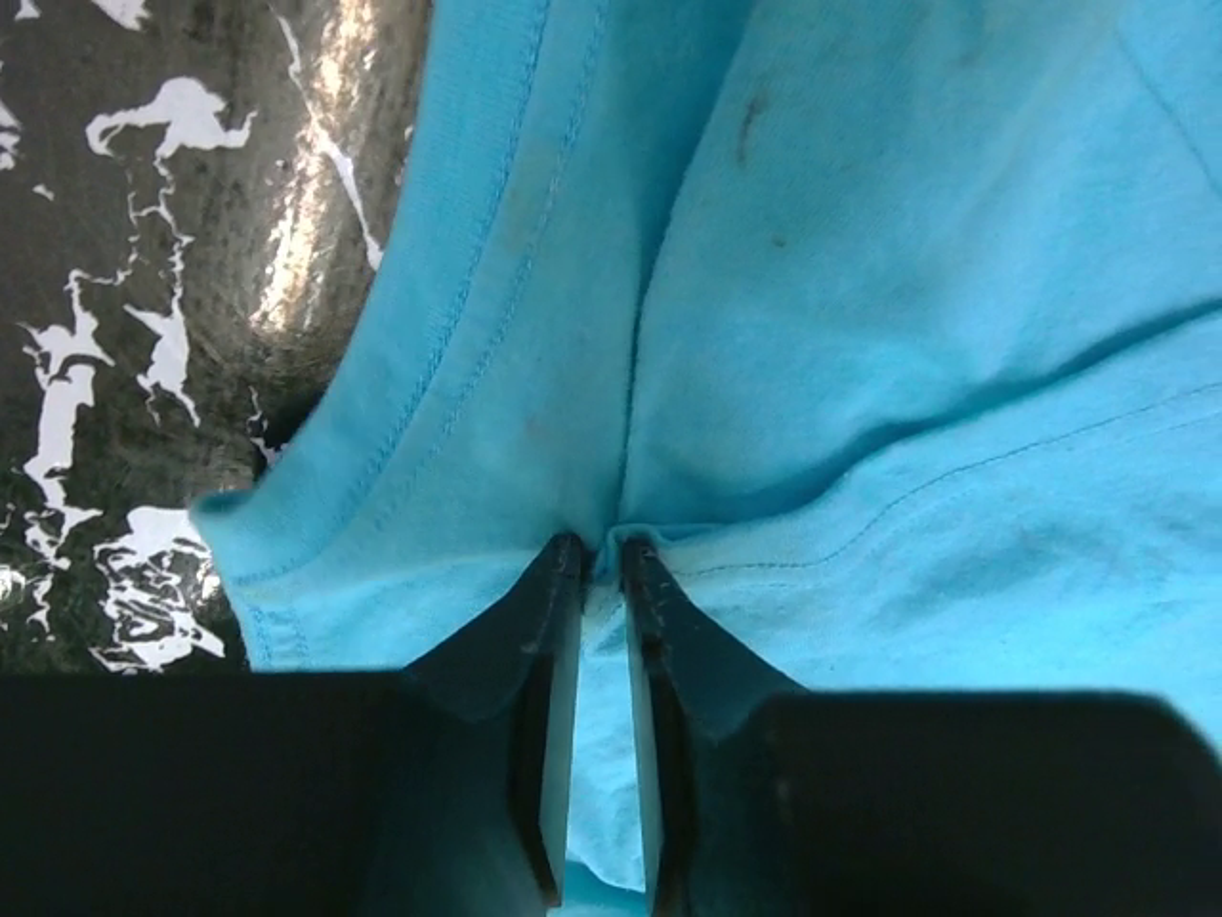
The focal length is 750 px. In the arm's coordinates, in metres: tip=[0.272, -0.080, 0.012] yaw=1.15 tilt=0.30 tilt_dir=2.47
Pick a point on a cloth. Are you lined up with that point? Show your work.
Cloth: at (829, 295)
Going straight down, the gripper lands at: (603, 554)
Error right in the image ~ 0.035 m
Error up in the image ~ 0.055 m
Image right, in the arm's axes = (cos(yaw), sin(yaw)) = (cos(1.15), sin(1.15)) = (0.408, 0.913)
Image up, in the arm's axes = (-sin(yaw), cos(yaw)) = (-0.913, 0.408)
Move = error right * image right + error up * image up = 0.035 * (0.408, 0.913) + 0.055 * (-0.913, 0.408) = (-0.036, 0.054) m
New position = tip + move = (0.272, -0.080) + (-0.036, 0.054) = (0.236, -0.026) m
Length of the move = sqrt((-0.036)**2 + 0.054**2) = 0.065 m
Lined up (within 0.02 m)? 0.065 >= 0.02, so no
